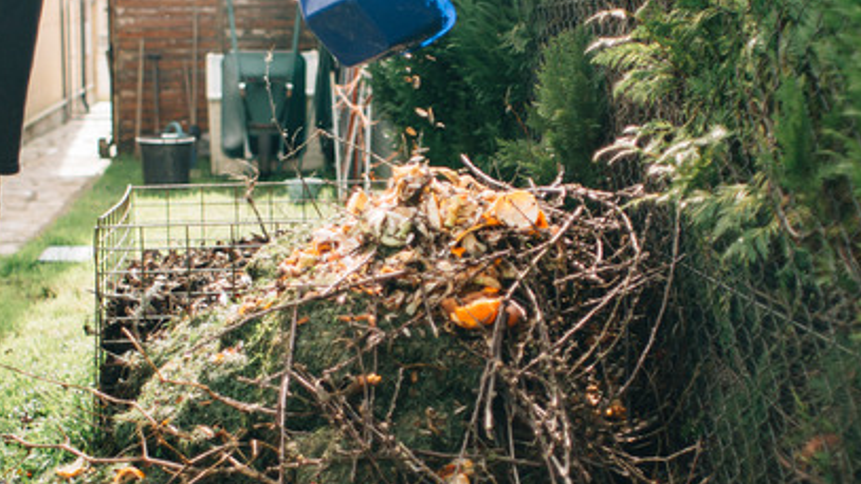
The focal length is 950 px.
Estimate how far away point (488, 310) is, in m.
2.363
